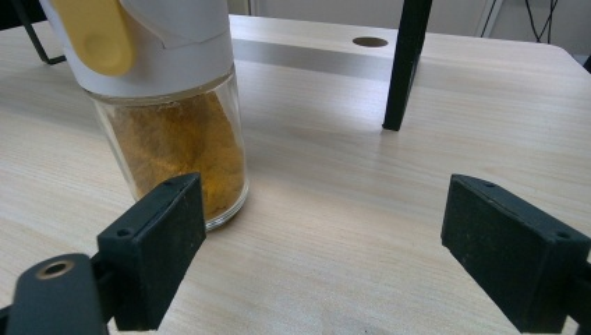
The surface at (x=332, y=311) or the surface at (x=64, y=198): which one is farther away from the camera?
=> the surface at (x=64, y=198)
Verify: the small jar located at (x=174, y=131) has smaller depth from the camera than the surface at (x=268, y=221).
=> yes
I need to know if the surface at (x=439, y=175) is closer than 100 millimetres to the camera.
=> no
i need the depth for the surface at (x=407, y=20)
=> 176 millimetres
